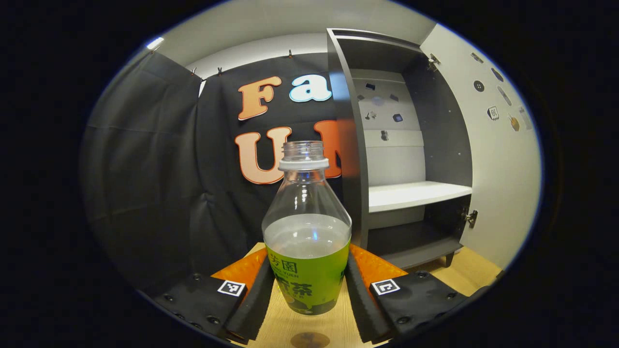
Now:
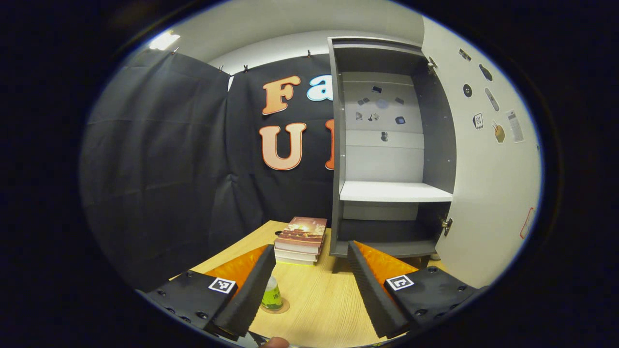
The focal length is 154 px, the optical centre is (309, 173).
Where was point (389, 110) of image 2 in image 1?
[385, 107]
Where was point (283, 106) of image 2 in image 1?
[262, 109]
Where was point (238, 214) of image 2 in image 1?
[220, 238]
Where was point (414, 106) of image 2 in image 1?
[408, 103]
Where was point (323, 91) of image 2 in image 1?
[307, 91]
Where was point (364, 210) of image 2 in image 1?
[374, 219]
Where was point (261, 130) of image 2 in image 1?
[237, 139]
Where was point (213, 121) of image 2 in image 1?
[183, 130]
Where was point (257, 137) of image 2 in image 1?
[232, 147]
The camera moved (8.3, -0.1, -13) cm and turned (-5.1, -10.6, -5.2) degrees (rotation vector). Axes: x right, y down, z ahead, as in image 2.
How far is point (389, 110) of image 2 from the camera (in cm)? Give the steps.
Match in image 1: (385, 107)
Lens distortion: too large to triangulate
Depth ≈ 58.1 cm
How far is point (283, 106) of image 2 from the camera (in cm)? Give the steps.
Match in image 1: (262, 109)
Lens distortion: too large to triangulate
Depth ≈ 87.4 cm
